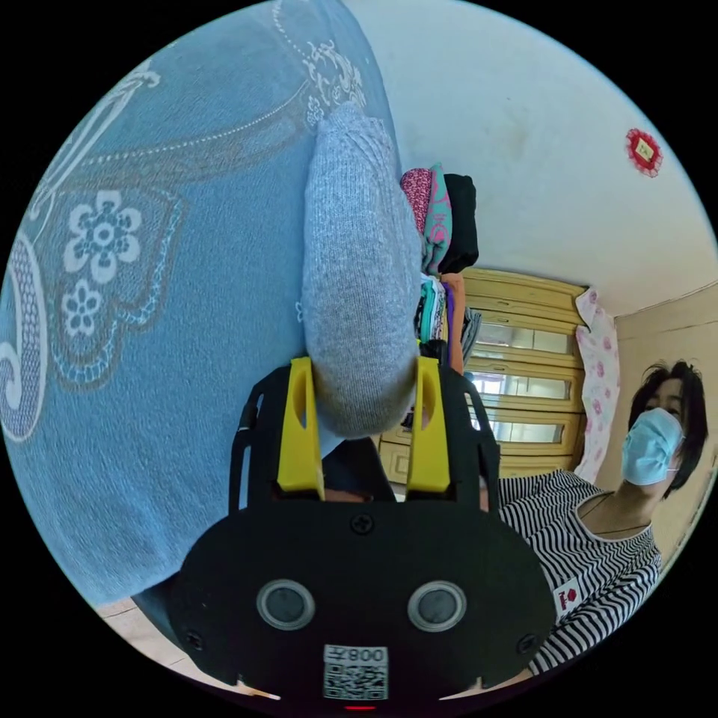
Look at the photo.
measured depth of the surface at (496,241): 3.9 ft
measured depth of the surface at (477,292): 5.2 ft
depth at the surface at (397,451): 5.8 ft
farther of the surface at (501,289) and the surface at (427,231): the surface at (501,289)
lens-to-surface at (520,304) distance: 4.8 ft
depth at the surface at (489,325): 5.2 ft
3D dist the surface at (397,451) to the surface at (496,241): 6.2 ft
